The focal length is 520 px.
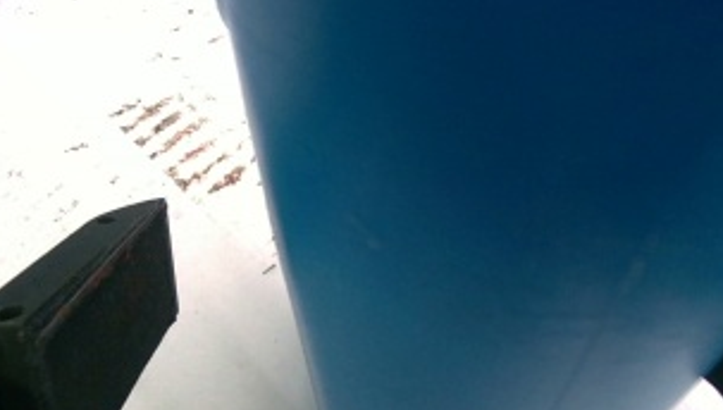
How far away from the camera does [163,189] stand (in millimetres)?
194

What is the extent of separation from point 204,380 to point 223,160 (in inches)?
3.41

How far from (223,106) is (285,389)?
12.8cm

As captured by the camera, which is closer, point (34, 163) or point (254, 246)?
point (254, 246)

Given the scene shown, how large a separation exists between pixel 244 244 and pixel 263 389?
0.167 ft

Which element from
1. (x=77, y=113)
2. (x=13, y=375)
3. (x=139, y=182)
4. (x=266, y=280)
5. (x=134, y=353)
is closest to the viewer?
(x=13, y=375)

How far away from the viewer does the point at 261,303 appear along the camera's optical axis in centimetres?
16.5

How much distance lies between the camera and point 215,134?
0.697 ft

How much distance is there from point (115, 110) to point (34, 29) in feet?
0.292

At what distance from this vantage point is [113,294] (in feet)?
0.245

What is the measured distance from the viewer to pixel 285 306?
16.4 centimetres

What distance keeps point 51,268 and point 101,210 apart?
0.130 m

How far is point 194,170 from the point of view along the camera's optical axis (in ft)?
0.656

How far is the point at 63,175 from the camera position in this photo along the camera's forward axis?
0.200 m

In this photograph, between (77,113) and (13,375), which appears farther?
(77,113)

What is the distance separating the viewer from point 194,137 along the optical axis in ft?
0.695

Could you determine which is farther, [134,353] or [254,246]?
[254,246]

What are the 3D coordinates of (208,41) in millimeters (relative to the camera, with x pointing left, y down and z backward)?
(75, -81, -253)

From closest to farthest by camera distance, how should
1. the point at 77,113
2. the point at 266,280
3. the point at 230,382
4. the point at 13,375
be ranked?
the point at 13,375
the point at 230,382
the point at 266,280
the point at 77,113

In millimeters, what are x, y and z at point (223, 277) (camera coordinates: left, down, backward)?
(45, 24, -171)

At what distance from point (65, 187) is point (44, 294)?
15.2 centimetres

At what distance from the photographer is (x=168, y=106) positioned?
0.735 ft

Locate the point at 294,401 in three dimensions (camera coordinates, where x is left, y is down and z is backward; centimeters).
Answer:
(1.9, 5.5, -14.6)
